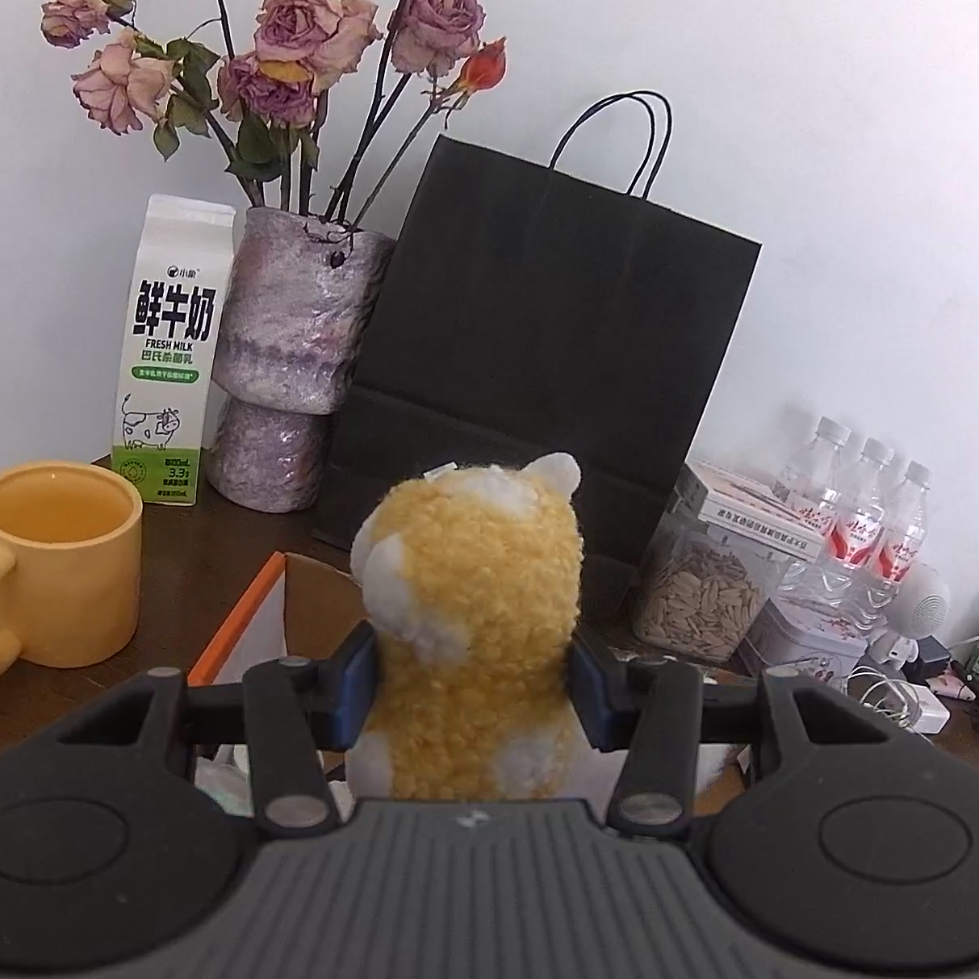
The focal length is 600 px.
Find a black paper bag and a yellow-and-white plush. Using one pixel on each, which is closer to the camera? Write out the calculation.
Black paper bag: pixel (548, 310), depth ≈ 41.6 cm
Yellow-and-white plush: pixel (467, 565), depth ≈ 12.1 cm
Depths: 12.1 < 41.6
Closer: yellow-and-white plush
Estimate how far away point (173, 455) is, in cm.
42.4
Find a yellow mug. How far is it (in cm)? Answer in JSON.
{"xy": [50, 575], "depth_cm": 22.7}
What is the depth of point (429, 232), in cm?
40.7
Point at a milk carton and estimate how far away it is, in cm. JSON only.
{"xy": [185, 251], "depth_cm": 36.8}
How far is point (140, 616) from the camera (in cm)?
31.4
